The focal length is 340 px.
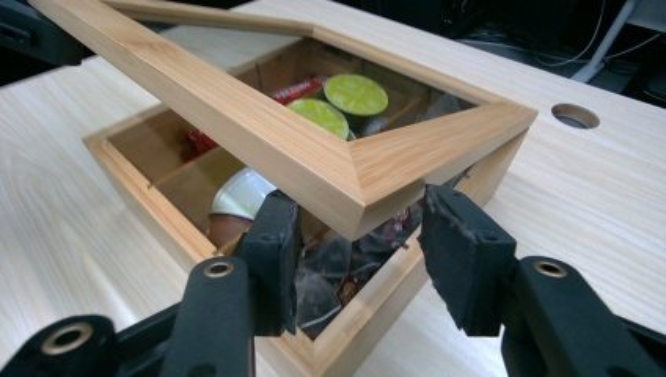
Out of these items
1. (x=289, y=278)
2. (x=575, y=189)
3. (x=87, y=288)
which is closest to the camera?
(x=289, y=278)

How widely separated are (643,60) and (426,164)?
7.331ft

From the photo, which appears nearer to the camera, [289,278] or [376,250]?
[289,278]

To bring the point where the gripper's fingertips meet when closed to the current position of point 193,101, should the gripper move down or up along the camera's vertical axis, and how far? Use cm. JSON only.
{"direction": "up", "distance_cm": 3.7}

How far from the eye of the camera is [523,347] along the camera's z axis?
6.5 cm

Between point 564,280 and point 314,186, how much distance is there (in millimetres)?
58

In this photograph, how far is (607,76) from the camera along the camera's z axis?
5.515 ft

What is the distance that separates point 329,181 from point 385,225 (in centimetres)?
12.1

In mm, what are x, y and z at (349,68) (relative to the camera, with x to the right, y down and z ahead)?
(16, -114, 324)

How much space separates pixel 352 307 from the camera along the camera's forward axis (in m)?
0.157

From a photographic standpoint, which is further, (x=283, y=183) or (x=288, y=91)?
(x=288, y=91)

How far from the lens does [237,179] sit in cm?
23.2

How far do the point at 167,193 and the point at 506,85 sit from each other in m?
0.414

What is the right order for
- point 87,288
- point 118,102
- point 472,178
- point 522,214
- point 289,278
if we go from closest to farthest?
point 289,278
point 472,178
point 87,288
point 522,214
point 118,102

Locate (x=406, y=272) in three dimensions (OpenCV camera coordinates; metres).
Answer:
(0.037, 0.042, 0.170)

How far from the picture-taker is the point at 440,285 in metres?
0.087

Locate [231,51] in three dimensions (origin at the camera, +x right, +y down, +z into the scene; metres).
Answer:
(-0.080, -0.109, 0.270)

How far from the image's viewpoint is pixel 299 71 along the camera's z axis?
34.6cm

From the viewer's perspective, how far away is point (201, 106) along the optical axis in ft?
0.379

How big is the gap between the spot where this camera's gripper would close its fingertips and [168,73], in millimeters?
89

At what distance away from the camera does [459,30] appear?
1.799 metres

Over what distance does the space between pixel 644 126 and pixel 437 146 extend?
383mm

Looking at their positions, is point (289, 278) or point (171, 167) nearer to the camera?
point (289, 278)

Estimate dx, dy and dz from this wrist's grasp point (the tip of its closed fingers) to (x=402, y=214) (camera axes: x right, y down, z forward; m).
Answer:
(0.032, 0.009, 0.088)

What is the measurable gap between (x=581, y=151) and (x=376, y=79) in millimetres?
229

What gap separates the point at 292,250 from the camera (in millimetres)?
82

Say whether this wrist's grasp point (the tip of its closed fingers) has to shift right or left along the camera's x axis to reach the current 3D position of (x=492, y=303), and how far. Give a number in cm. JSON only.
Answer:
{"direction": "right", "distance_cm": 2.6}
